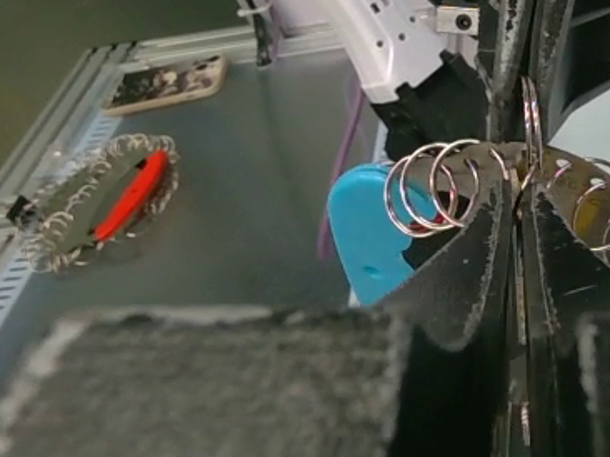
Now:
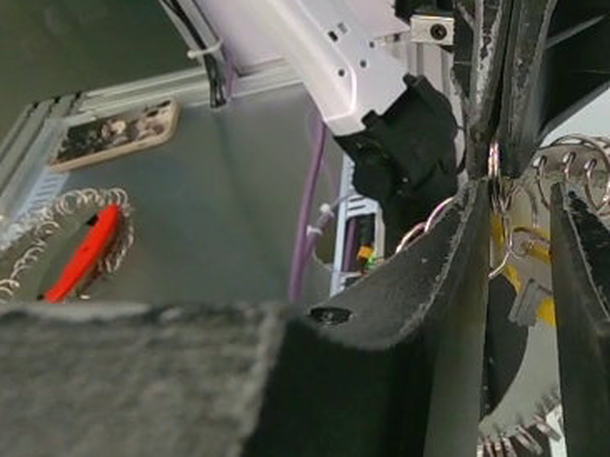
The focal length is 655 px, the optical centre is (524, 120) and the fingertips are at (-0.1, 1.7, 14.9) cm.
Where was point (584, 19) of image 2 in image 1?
[606, 5]
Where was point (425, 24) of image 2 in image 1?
[451, 14]
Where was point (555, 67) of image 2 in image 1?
[577, 52]
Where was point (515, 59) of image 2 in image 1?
[542, 32]
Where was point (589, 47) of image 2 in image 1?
[609, 36]
